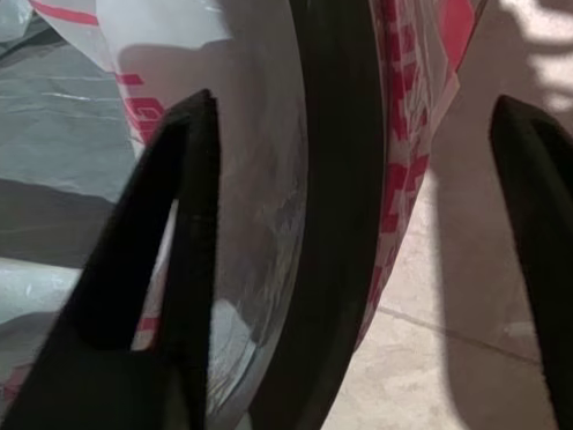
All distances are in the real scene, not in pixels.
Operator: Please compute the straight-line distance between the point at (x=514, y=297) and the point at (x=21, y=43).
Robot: Approximately 29.0 centimetres
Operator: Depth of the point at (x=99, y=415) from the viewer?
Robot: Approximately 7.4 centimetres
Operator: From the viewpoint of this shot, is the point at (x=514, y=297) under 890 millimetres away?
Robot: Yes
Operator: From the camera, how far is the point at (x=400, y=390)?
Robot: Approximately 46.2 centimetres
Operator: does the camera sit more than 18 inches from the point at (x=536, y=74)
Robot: No
